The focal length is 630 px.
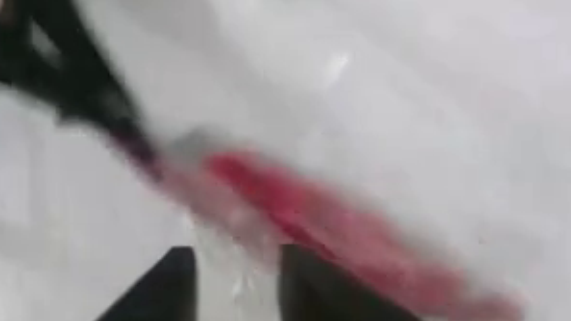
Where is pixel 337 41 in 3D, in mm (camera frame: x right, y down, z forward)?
(30, -76, 407)

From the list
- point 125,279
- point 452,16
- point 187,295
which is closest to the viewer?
point 187,295

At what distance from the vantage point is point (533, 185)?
316mm

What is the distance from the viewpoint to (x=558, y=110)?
1.066ft

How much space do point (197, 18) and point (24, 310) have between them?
0.27 metres

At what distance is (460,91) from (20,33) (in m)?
0.26

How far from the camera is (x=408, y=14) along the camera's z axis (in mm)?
388

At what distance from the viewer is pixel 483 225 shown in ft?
1.05

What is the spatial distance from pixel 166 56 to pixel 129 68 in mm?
40

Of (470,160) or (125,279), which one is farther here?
(125,279)

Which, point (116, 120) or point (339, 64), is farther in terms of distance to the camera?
point (339, 64)

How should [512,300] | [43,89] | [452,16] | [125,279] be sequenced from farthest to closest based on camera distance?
[125,279]
[452,16]
[512,300]
[43,89]

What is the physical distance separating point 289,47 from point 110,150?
0.534 ft

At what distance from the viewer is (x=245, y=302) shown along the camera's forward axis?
0.36 metres

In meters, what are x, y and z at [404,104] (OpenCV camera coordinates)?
(0.064, -0.031, 0.366)

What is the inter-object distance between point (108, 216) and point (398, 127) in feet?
0.72

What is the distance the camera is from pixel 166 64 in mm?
481

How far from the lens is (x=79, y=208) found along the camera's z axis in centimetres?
46.6

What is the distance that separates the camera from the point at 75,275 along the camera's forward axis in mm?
440

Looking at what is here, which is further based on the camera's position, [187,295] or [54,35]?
[54,35]

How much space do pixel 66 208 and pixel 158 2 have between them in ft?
0.62

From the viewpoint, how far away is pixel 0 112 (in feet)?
1.91

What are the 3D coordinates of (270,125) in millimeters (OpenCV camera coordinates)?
(-12, -22, 407)
